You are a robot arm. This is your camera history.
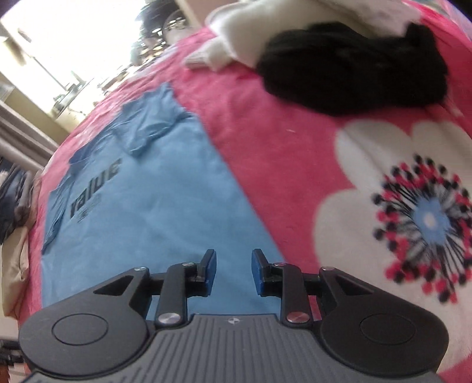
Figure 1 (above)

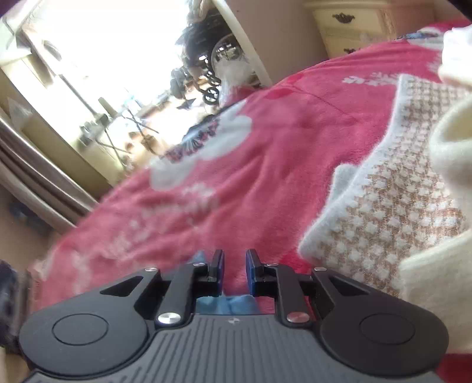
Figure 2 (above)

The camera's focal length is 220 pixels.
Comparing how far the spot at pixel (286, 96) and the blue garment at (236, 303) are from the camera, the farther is the spot at pixel (286, 96).
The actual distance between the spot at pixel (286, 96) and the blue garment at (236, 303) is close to 12.0 inches.
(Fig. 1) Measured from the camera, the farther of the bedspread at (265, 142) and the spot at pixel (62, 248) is the spot at pixel (62, 248).
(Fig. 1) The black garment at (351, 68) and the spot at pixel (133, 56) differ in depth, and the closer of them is the black garment at (351, 68).
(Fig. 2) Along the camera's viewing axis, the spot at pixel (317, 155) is 8.7 inches out.
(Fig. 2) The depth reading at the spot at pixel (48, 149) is 47.5 inches.
